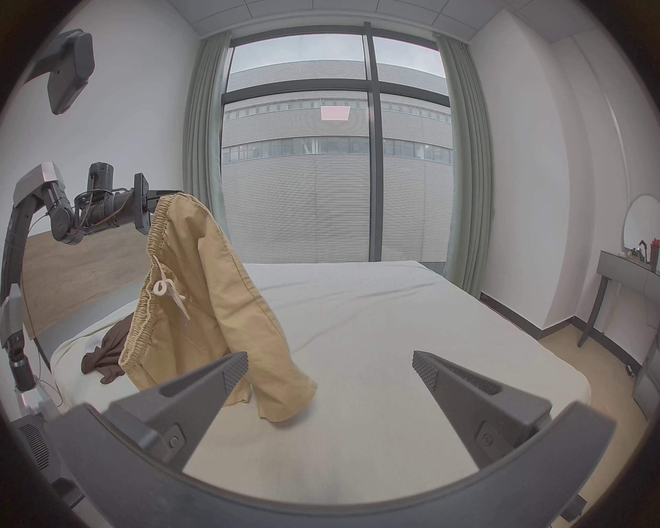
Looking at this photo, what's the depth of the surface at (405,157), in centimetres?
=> Along the camera's viewing axis, the surface at (405,157) is 131.6 cm out.
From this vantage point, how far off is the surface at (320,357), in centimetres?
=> The distance from the camera to the surface at (320,357) is 47.5 cm.
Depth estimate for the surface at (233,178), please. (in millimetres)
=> Measured from the camera, the surface at (233,178) is 1383 mm away.
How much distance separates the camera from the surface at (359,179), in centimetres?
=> From where the picture was taken, the surface at (359,179) is about 146.4 cm away.
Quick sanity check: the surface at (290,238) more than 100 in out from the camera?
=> No.
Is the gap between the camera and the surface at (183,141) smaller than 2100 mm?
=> Yes.
